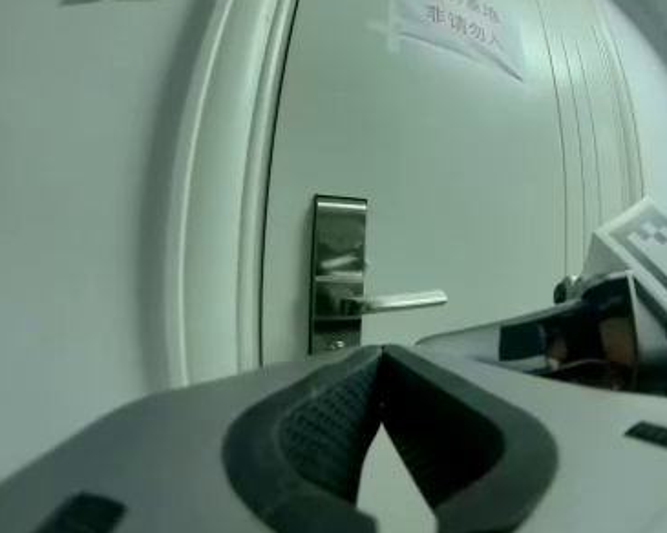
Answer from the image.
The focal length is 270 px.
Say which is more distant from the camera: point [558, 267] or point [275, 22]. point [558, 267]
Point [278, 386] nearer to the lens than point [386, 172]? yes
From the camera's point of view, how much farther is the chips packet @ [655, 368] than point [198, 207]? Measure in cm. I can't spot any chips packet.
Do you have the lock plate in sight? yes
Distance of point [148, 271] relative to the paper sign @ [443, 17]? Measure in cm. 59.6cm
